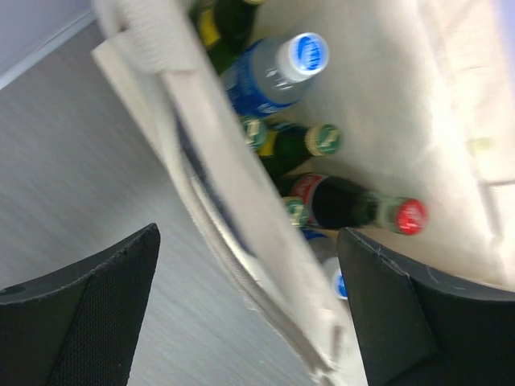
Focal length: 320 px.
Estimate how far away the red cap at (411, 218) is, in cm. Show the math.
Physical size ~ 2.6 cm
Endpoints: (411, 199), (411, 235)
Size in pixels = 235 - 199 = 36 px
Distance = focal length * physical size / size in pixels = 320 * 2.6 / 36 = 23.1 cm
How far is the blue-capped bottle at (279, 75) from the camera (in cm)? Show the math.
Physical size ~ 5.8 cm
Endpoints: (261, 39), (293, 103)
Size in pixels = sqrt((293 - 261)**2 + (103 - 39)**2) = 72 px
Distance = focal length * physical size / size in pixels = 320 * 5.8 / 72 = 25.8 cm
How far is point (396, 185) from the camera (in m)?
0.260
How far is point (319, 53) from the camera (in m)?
0.229
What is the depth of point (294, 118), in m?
0.354
